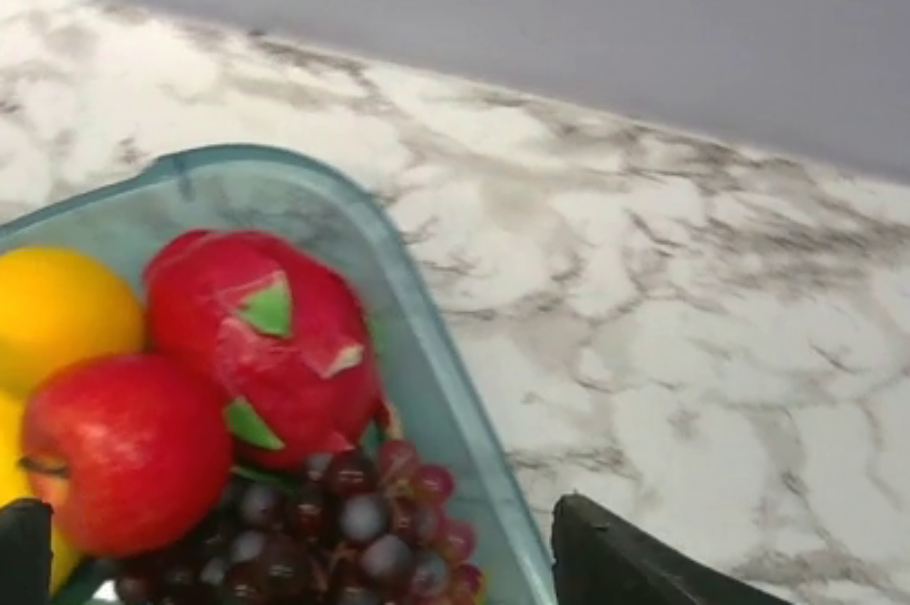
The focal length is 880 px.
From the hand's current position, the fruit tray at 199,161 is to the left.
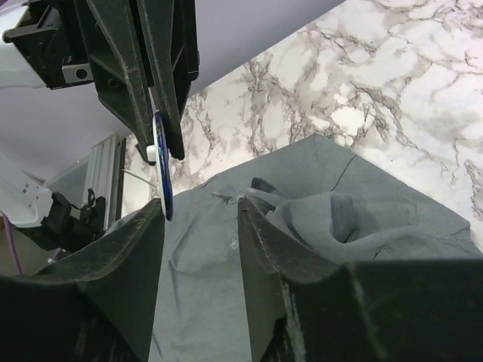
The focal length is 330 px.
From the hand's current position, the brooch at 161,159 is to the left.
